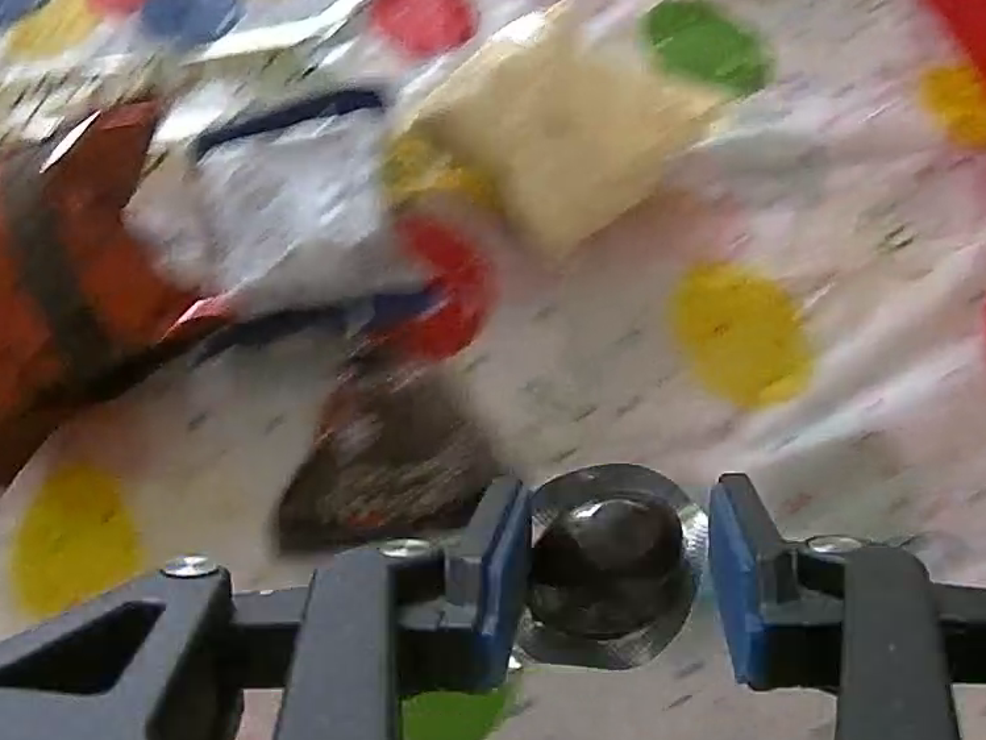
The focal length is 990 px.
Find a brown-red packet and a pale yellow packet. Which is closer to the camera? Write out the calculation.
Brown-red packet: pixel (50, 258), depth ≈ 21.1 cm
Pale yellow packet: pixel (564, 134), depth ≈ 24.8 cm
Comparison: 21.1 < 24.8
Answer: brown-red packet
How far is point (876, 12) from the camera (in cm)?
37.7
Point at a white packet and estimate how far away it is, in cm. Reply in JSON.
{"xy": [295, 213], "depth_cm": 25.6}
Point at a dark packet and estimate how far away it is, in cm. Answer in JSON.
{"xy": [385, 462], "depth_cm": 21.7}
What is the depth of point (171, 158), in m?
0.29
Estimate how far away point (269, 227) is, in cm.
25.6
